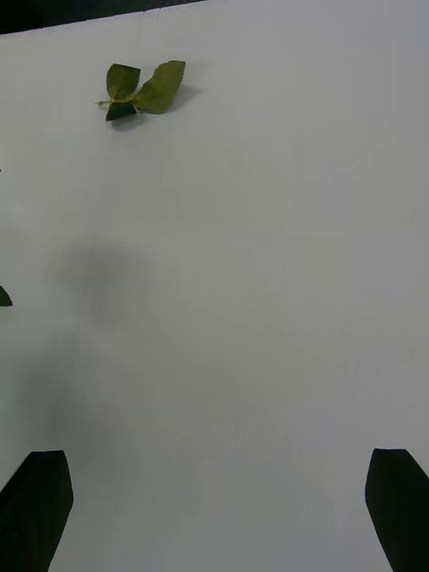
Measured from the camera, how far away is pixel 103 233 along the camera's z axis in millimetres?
371

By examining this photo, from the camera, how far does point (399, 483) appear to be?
8.3cm

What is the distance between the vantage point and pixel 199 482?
0.990ft

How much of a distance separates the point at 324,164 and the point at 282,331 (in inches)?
5.83

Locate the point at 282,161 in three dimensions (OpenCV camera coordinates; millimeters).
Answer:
(66, -114, 316)

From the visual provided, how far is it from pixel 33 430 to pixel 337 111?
1.412 ft

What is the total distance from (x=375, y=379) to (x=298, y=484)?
0.339 feet

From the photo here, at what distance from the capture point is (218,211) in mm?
330

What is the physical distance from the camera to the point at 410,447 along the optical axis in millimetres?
255

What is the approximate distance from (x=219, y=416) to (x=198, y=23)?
1.300 feet

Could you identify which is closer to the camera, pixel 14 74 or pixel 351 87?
pixel 351 87

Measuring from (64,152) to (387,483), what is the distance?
17.11 inches

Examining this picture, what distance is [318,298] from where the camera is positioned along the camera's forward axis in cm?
29.0

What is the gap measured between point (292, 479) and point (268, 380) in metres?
0.08

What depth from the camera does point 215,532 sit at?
0.29 metres

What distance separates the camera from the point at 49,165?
0.41 metres

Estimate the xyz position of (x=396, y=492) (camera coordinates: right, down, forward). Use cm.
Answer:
(4.5, 4.9, 8.3)

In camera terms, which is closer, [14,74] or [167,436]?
[167,436]

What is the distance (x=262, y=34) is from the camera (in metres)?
0.34

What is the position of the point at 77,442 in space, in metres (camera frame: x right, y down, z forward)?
(-0.132, 0.155, 0.347)

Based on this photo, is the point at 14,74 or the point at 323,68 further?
the point at 14,74
